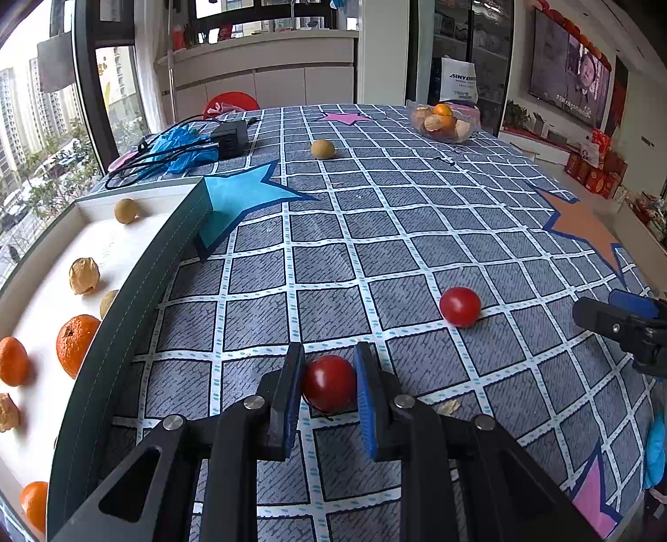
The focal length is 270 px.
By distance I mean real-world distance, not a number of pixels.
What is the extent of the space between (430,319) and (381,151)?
0.252 m

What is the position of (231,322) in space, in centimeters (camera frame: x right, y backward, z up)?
(-5.6, -13.9, -2.8)

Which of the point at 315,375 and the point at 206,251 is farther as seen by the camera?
the point at 206,251

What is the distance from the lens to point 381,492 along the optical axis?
7.9 centimetres

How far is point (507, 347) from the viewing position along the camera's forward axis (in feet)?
0.410

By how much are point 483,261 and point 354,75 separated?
1.566 meters

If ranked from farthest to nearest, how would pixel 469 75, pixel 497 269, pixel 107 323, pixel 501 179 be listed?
pixel 469 75 > pixel 501 179 > pixel 497 269 > pixel 107 323

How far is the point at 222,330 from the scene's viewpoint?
0.443 feet

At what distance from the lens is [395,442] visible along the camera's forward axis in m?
0.062

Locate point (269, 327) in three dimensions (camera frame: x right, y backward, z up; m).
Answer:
(-0.034, -0.137, -0.030)

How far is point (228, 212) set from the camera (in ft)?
0.718

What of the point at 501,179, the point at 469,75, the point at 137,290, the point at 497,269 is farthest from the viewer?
the point at 469,75

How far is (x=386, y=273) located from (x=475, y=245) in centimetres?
8.3

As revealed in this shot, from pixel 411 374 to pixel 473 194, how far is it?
0.213 metres

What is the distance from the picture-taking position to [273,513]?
0.072 m

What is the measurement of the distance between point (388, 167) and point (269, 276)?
7.78 inches

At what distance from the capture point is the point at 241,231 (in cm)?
19.9

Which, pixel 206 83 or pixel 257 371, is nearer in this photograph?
pixel 257 371

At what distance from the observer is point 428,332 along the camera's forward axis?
0.442 ft

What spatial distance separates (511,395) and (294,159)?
30.5 centimetres

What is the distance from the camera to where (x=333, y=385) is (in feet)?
0.325

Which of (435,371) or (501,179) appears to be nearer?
(435,371)

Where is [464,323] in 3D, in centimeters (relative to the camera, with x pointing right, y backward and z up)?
(6.8, -12.7, -2.7)
